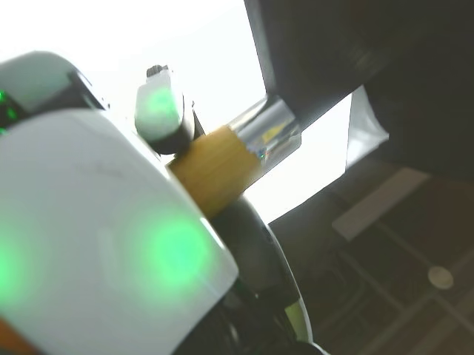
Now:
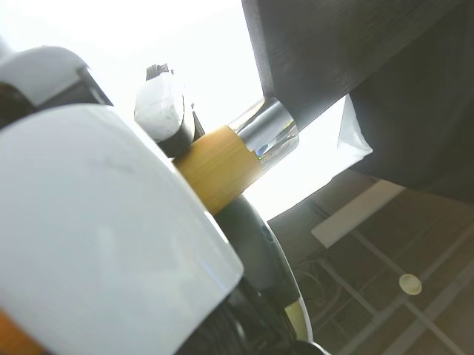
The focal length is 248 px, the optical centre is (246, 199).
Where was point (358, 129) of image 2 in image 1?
[371, 112]
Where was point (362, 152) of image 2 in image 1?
[377, 138]
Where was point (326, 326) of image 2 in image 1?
[349, 322]
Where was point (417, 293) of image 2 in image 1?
[448, 286]
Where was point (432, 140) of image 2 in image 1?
[460, 121]
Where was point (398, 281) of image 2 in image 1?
[427, 274]
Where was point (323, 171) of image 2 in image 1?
[334, 162]
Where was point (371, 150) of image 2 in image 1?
[387, 135]
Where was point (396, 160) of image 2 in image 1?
[417, 145]
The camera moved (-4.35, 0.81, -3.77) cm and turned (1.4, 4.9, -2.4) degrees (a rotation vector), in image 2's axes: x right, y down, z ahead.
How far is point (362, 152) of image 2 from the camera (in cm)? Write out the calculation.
Same point in image 1: (377, 138)
Lens distortion: small
Corrected for the turn = (377, 138) rotated by (-1.4, -4.9, 2.4) degrees = (353, 152)
Disparity in x = 353 - 362 = -9 px, too small to triangulate
Estimated depth ≈ 76.2 cm
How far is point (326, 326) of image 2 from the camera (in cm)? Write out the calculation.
Same point in image 1: (349, 322)
Lens distortion: small
Corrected for the turn = (349, 322) rotated by (-1.4, -4.9, 2.4) degrees = (321, 329)
Disparity in x = 321 - 326 = -5 px, too small to triangulate
Estimated depth ≈ 205.5 cm
